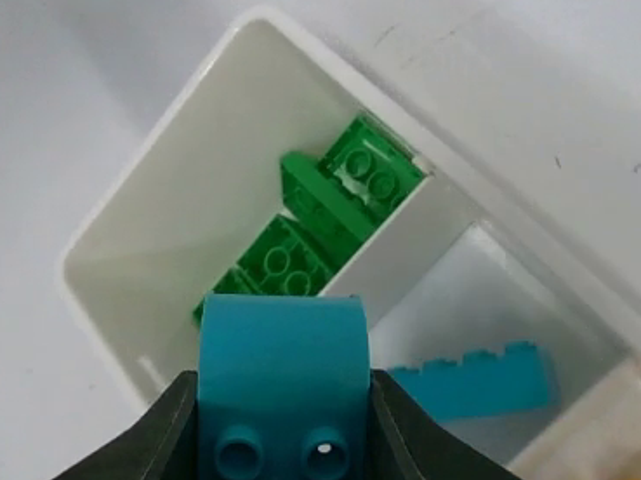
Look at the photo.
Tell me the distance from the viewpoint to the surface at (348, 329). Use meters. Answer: The surface at (348, 329) sits about 0.134 meters away.
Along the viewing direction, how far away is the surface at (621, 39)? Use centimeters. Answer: It's roughly 28.8 centimeters from the lens.
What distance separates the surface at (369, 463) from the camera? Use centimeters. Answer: Estimated at 12.0 centimeters.
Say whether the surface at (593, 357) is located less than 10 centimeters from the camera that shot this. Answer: no
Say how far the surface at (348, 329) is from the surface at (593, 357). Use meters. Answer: 0.166 meters
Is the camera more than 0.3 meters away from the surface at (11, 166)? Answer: yes
